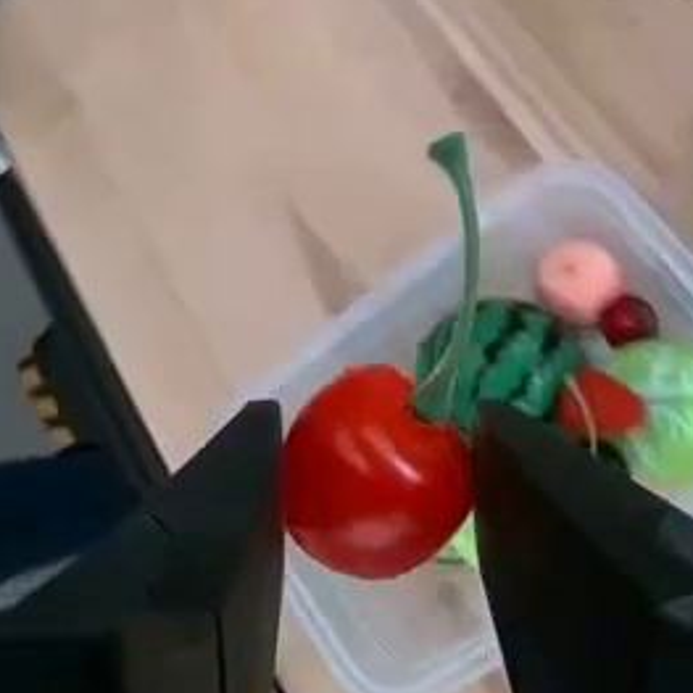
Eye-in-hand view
> How far back from the lens is the round glossy red toy fruit at (375, 462)?
About 10 cm from the camera.
> need width of the round glossy red toy fruit at (375, 462)
It measures about 2 cm.
